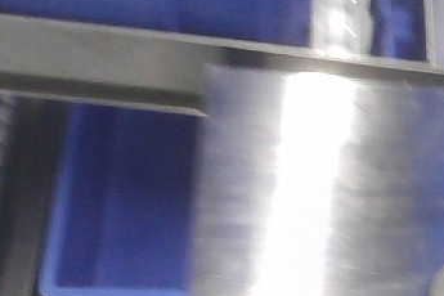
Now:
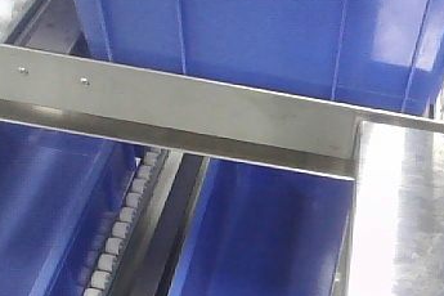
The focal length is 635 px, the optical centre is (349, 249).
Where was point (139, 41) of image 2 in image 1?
out of view
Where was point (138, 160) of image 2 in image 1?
hidden
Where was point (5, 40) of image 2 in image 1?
out of view
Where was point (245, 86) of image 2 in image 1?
[53, 22]
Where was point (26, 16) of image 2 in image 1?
out of view
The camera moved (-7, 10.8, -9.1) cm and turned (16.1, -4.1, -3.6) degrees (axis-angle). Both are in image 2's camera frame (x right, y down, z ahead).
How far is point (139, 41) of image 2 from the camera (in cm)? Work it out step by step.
In image 1: out of view, so can't triangulate
Depth ~ 56.2 cm
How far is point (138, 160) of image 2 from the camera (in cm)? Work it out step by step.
In image 1: hidden, so can't triangulate
Depth ~ 130.8 cm
